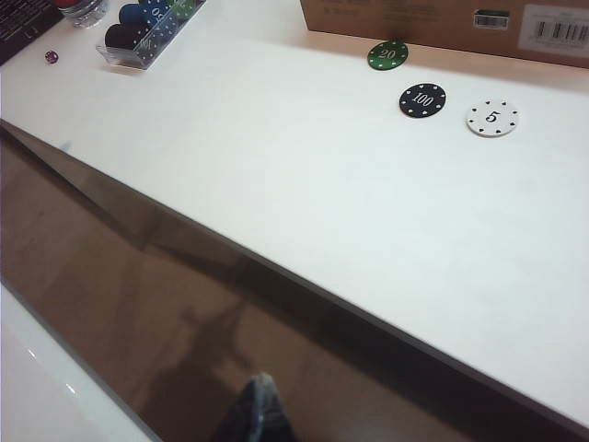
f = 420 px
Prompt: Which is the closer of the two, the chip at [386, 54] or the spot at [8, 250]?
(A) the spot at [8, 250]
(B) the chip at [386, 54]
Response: B

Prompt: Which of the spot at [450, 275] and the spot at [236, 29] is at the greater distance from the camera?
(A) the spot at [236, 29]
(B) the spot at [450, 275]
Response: A

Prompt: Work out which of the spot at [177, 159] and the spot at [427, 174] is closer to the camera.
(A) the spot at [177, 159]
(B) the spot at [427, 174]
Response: B

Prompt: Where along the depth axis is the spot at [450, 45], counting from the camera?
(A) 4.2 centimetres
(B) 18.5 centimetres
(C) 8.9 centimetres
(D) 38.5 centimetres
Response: D

